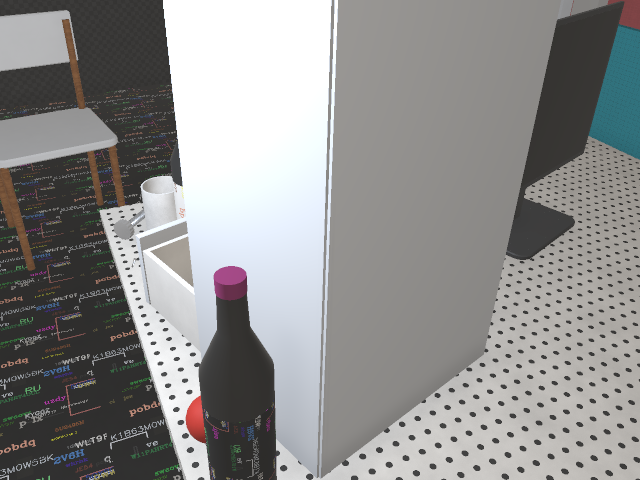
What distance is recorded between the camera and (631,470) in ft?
2.443

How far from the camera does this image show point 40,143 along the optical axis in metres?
2.248

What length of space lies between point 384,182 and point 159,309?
53.1 centimetres

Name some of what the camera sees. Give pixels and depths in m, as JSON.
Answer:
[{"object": "bolt", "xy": [128, 227], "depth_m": 1.147}]

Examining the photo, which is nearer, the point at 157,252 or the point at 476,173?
the point at 476,173

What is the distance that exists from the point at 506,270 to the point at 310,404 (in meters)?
0.570

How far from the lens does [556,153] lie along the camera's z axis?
123.9cm

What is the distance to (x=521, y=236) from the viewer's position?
118.9 centimetres

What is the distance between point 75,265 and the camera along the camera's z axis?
239.0cm

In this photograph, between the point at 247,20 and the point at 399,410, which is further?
the point at 399,410

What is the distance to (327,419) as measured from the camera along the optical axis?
0.678m

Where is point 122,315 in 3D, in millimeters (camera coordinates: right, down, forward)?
(-692, 264, 2137)

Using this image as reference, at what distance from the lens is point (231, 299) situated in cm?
55.1

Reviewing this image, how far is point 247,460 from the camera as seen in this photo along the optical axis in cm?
63.5

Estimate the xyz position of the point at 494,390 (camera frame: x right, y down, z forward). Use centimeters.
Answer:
(24.4, 21.0, 85.3)

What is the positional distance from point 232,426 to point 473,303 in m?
0.373

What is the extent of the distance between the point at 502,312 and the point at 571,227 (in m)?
0.347

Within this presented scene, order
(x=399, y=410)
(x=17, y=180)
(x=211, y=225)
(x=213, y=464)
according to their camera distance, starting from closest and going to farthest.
1. (x=213, y=464)
2. (x=211, y=225)
3. (x=399, y=410)
4. (x=17, y=180)
